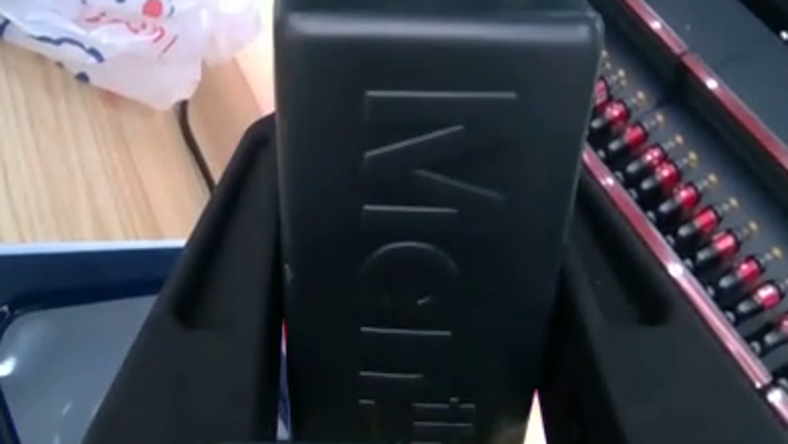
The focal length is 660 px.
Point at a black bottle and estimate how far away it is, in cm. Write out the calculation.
Pixel: (440, 33)
Edge pixels: (280, 141), (582, 148)
Size in pixels = sqrt((582 - 280)^2 + (148 - 141)^2) = 302 px
Real size ≈ 3.3 cm
Depth = focal length * real size / size in pixels = 660 * 3.3 / 302 = 7.2 cm
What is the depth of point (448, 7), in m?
0.07
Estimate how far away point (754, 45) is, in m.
2.06
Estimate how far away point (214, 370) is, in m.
0.07
